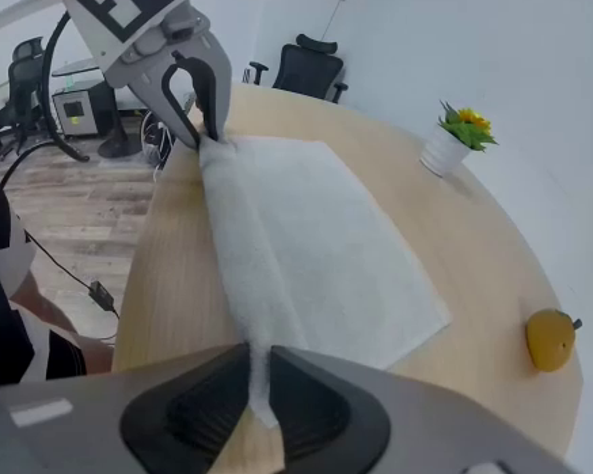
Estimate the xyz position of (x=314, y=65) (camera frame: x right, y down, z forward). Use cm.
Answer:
(19.6, -144.4, 147.4)

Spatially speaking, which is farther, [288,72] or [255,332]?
[288,72]

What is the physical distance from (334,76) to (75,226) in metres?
2.192

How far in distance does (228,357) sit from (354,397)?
60 millimetres

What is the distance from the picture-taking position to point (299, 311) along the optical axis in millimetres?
134

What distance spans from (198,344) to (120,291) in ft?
3.230

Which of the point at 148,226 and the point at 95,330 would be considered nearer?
the point at 148,226

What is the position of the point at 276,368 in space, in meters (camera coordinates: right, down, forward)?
(-0.009, 0.066, 0.091)

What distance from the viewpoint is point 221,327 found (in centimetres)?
11.1

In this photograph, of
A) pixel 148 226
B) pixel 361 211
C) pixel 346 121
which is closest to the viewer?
pixel 148 226

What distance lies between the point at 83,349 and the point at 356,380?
1.137ft

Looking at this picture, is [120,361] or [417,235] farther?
[417,235]

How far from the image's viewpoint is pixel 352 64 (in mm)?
1450

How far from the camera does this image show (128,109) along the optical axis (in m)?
1.567

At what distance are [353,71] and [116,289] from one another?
2222mm

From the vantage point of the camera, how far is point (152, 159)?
119.3 cm

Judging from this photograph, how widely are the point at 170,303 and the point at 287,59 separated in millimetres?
2060

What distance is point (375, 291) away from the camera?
16.6 centimetres

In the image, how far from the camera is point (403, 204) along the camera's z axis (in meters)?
0.284

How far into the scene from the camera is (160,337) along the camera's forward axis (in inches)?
3.69

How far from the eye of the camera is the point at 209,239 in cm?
14.7

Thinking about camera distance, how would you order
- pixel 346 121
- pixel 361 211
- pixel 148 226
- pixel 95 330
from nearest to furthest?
pixel 148 226 < pixel 361 211 < pixel 346 121 < pixel 95 330

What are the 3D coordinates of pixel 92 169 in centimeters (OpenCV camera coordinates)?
(-152.6, -55.1, 107.0)
